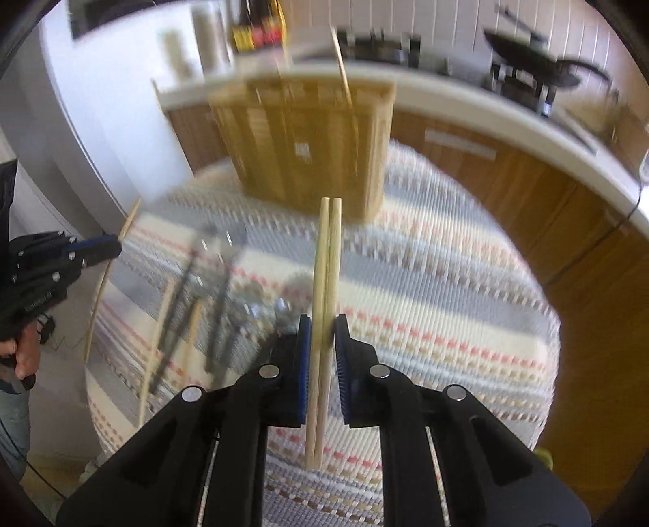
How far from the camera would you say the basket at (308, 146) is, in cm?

about 20.7 cm

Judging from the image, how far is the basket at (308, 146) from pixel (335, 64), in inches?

about 12.0 in

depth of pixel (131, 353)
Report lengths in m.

about 0.214 m

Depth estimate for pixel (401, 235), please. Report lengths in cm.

about 27.0 cm

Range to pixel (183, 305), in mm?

about 244 mm

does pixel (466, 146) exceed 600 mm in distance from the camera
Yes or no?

no

